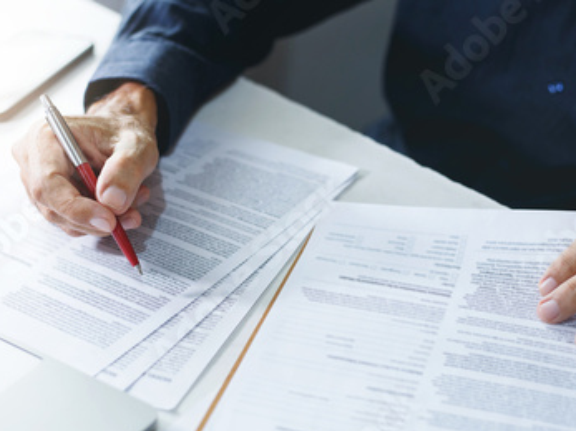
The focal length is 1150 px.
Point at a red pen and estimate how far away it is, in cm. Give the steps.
Location: (85, 171)
Endpoints: (42, 95), (141, 274)
Span in the image = √((141 - 42)² + (274 - 95)²) = 205 px
True span ≈ 12.5 cm
Distance from the camera = focal length · true span / span in the image = 1150 · 12.5 / 205 = 70.1 cm
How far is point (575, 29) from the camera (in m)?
0.83
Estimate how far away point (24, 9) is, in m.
0.95
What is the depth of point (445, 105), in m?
0.93
